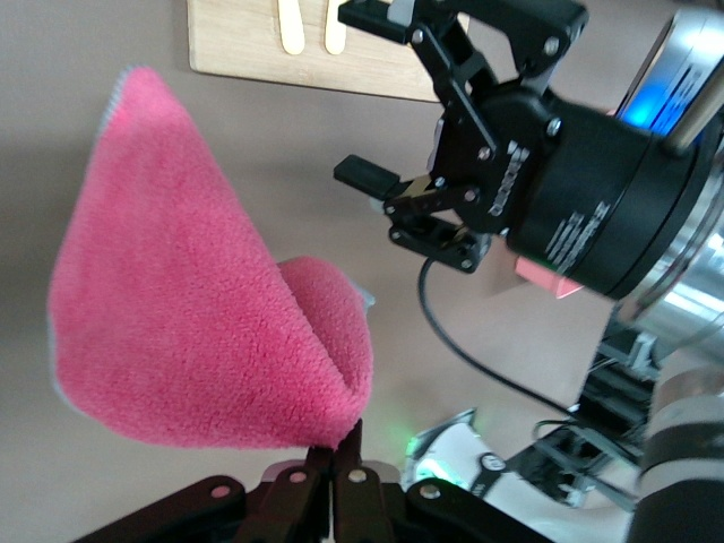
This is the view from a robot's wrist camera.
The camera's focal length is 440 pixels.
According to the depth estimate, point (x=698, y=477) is 29.1 cm from the camera.
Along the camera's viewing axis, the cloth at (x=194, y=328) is 16.0 cm out.
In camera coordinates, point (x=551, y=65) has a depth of 21.3 cm.
